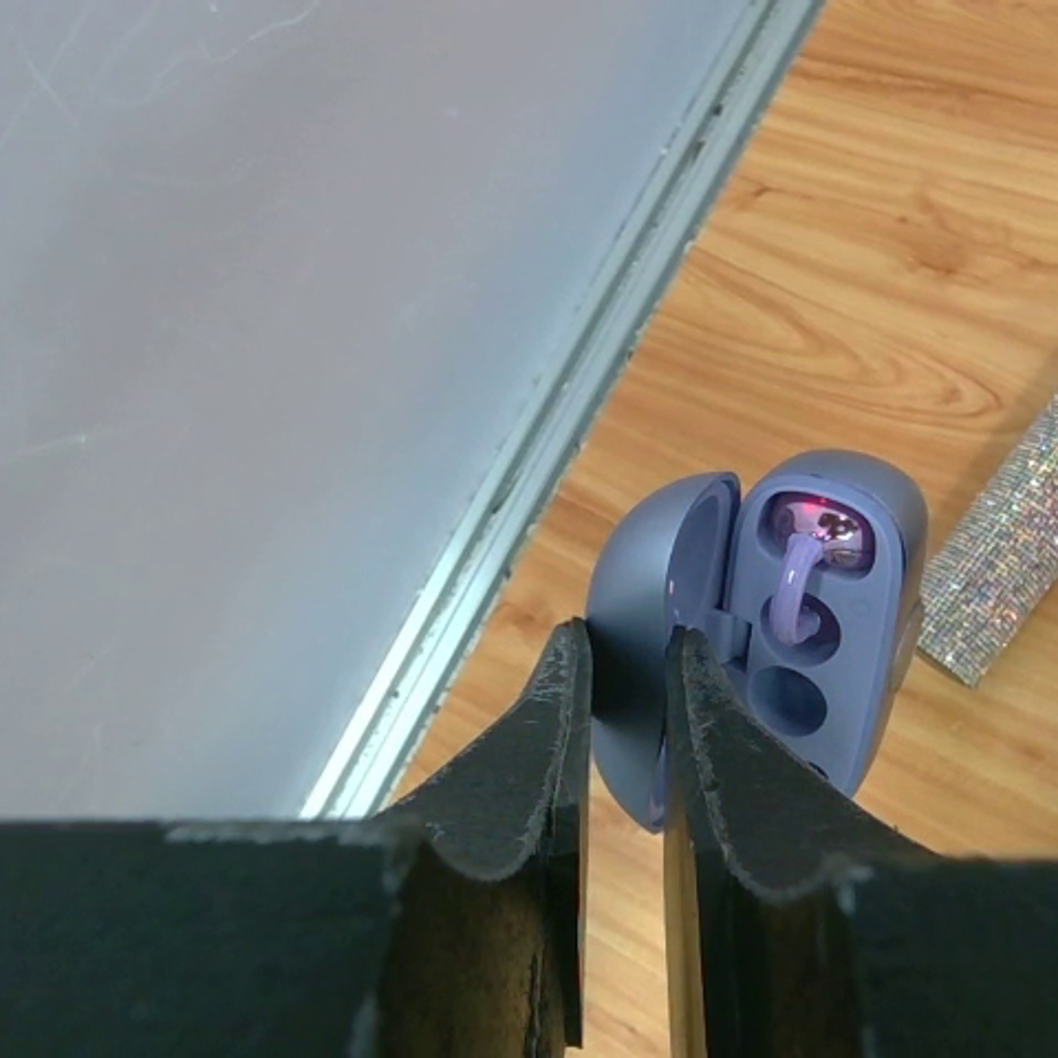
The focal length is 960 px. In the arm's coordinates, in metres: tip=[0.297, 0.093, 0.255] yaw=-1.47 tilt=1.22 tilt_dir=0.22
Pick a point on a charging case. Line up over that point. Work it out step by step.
Charging case: pixel (814, 662)
Spot straight below the gripper: (815, 771)
Gap right in the image ≈ 0.028 m
Gap up in the image ≈ -0.002 m
Image right, in the arm's axes = (cos(yaw), sin(yaw)) = (cos(-1.47), sin(-1.47)) = (0.101, -0.995)
Image up, in the arm's axes = (-sin(yaw), cos(yaw)) = (0.995, 0.101)
Move = gap right × image right + gap up × image up = 0.028 × (0.101, -0.995) + (-0.002) × (0.995, 0.101) = (0.001, -0.028) m
Goal = tip + move = (0.297, 0.093) + (0.001, -0.028) = (0.298, 0.065) m
Distance to move = √(0.001² + (-0.028)²) = 0.028 m
Lined up before the move (within 0.02 m)? 0.028 ≥ 0.02, so no
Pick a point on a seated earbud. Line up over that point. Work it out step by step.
Seated earbud: pixel (807, 552)
Spot straight below the gripper: (815, 771)
Gap right in the image ≈ 0.028 m
Gap up in the image ≈ 0.011 m
Image right, in the arm's axes = (cos(yaw), sin(yaw)) = (cos(-1.47), sin(-1.47)) = (0.101, -0.995)
Image up, in the arm's axes = (-sin(yaw), cos(yaw)) = (0.995, 0.101)
Move = gap right × image right + gap up × image up = 0.028 × (0.101, -0.995) + 0.011 × (0.995, 0.101) = (0.014, -0.027) m
Goal = tip + move = (0.297, 0.093) + (0.014, -0.027) = (0.311, 0.066) m
Distance to move = √(0.014² + (-0.027)²) = 0.030 m
Lined up before the move (within 0.02 m)? 0.030 ≥ 0.02, so no
